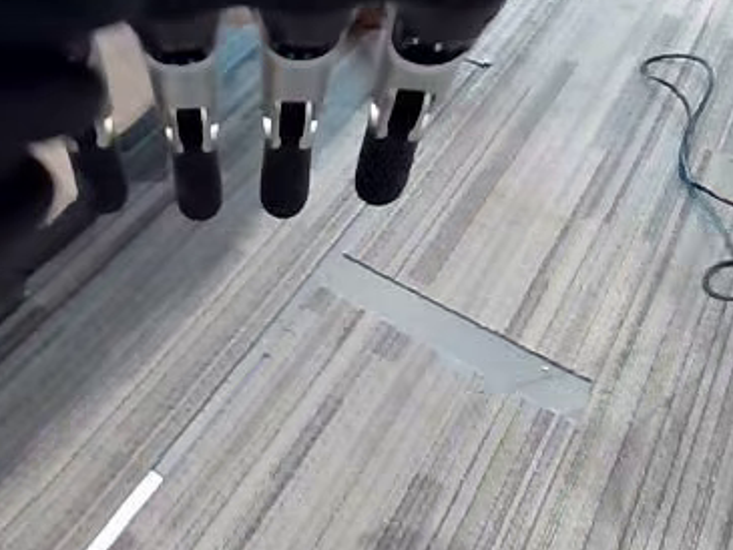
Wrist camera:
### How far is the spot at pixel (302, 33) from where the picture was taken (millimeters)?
129 millimeters

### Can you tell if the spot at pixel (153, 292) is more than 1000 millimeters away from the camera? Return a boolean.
false

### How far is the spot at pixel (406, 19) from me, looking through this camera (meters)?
0.112 meters

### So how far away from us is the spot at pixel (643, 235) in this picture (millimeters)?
816 millimeters

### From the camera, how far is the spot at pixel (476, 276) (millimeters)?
753 millimeters

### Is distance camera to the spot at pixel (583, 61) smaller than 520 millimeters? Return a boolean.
false

